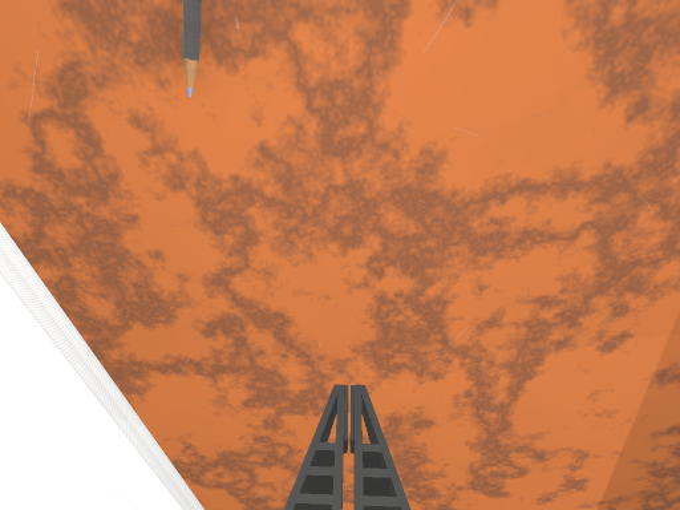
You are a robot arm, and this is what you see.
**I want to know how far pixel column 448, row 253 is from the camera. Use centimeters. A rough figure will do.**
About 31 centimetres

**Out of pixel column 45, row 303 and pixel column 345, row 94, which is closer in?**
Pixel column 345, row 94

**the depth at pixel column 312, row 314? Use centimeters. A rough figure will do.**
About 35 centimetres

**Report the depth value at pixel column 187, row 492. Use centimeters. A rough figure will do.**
About 74 centimetres

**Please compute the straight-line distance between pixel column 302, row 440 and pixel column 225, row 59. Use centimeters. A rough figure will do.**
About 41 centimetres

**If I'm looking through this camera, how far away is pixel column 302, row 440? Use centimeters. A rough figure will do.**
About 46 centimetres

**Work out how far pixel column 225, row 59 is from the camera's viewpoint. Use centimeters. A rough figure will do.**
About 24 centimetres

